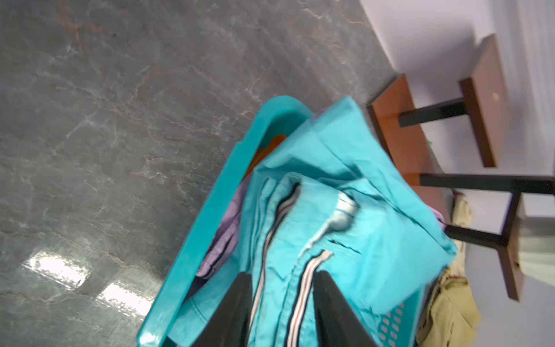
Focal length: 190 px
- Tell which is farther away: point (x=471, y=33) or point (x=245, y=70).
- Point (x=471, y=33) is farther.
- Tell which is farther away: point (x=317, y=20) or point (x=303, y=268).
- Point (x=317, y=20) is farther.
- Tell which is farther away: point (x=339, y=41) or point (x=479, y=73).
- Point (x=339, y=41) is farther.
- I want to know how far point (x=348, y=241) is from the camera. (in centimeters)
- Roughly 18.8 cm from the viewpoint.
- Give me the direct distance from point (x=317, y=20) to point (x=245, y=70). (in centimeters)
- Close to 17.1 cm.
